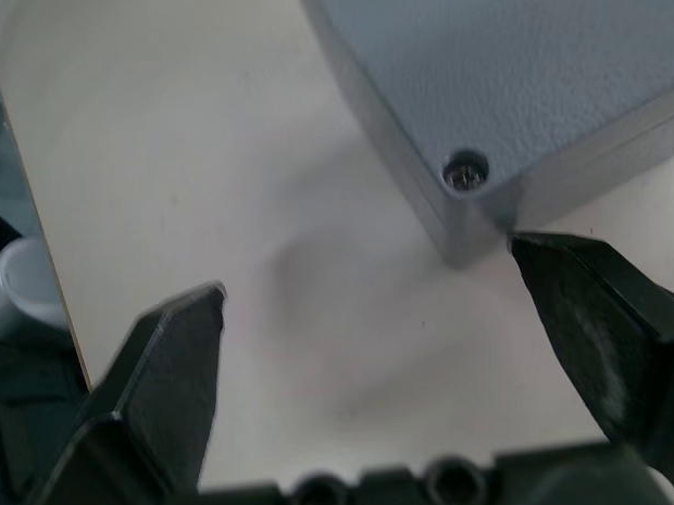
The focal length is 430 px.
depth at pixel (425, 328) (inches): 4.7
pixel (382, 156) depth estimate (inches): 5.4
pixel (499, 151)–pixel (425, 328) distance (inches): 2.4
